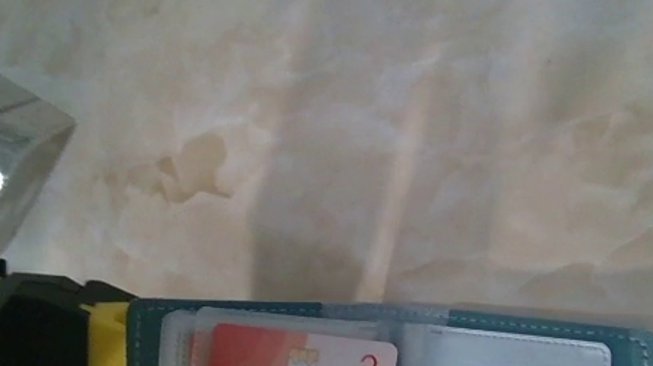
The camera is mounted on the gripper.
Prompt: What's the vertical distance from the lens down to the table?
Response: About 6.4 inches.

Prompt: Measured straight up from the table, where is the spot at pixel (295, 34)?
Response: About 0.0 inches.

